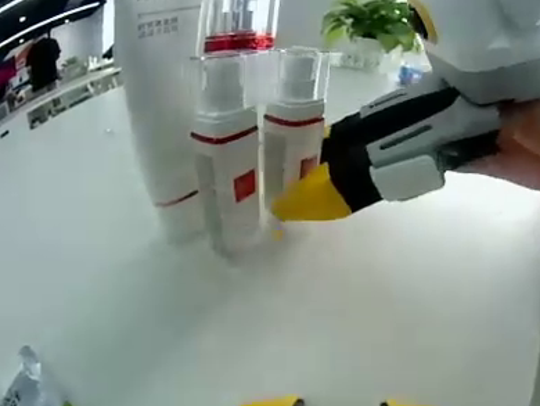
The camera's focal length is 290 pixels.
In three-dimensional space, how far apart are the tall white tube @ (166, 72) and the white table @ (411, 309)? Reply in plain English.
Close to 19 centimeters.

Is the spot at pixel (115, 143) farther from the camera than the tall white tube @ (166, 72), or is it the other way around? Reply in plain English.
The spot at pixel (115, 143) is farther.

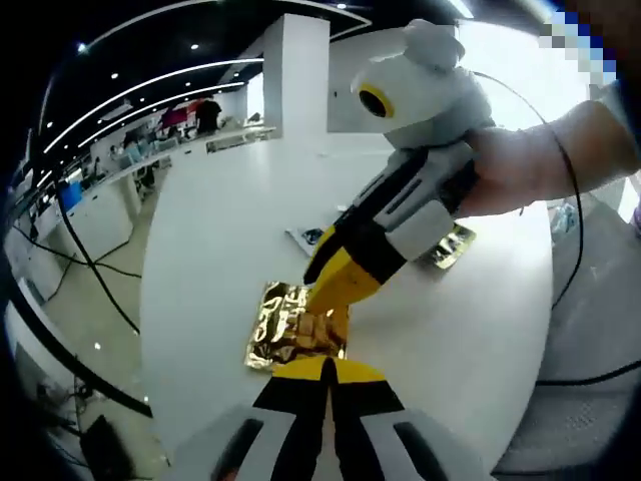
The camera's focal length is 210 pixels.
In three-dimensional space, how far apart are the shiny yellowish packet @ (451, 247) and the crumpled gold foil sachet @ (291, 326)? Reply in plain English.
Close to 19 centimeters.

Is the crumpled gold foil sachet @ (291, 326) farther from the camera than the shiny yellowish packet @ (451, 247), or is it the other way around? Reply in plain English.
The shiny yellowish packet is farther.

